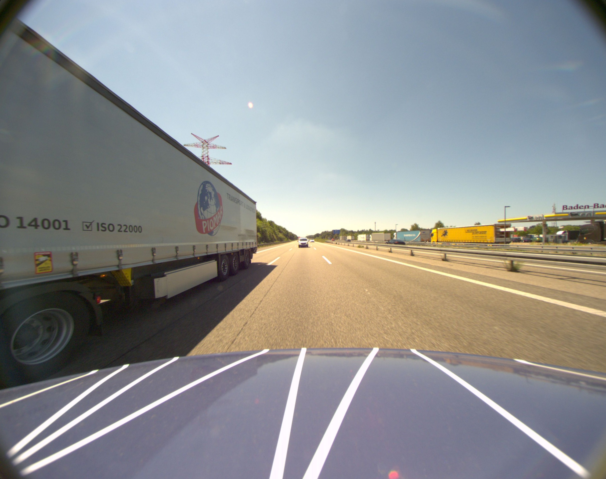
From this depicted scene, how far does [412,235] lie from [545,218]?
24.5 meters

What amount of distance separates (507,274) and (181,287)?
11.5m

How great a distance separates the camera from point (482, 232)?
115ft

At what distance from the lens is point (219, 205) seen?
25.3 ft

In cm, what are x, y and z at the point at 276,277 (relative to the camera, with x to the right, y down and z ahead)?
(-123, 156, 941)

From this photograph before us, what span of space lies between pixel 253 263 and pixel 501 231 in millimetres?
40919

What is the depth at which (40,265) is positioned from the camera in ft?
7.97

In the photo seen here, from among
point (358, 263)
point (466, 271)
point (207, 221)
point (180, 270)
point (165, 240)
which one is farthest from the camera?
point (358, 263)

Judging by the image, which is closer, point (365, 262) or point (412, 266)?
point (412, 266)

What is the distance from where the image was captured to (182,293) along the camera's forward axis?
533 centimetres

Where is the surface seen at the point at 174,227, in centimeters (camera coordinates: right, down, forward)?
(-306, -34, 504)

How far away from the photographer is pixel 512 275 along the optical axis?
813 cm

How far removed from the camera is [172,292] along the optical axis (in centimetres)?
493

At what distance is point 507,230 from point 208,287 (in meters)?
41.4

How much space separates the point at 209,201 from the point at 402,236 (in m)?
66.4

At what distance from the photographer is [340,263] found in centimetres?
1335

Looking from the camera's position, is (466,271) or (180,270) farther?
(466,271)

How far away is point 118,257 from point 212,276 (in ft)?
12.2

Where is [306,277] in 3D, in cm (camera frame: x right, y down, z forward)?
(9, 152, 900)

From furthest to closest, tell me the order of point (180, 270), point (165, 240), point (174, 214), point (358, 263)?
point (358, 263), point (180, 270), point (174, 214), point (165, 240)

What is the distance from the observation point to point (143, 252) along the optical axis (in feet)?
12.9

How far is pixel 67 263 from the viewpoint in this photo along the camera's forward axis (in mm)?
2713

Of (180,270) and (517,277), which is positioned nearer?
(180,270)
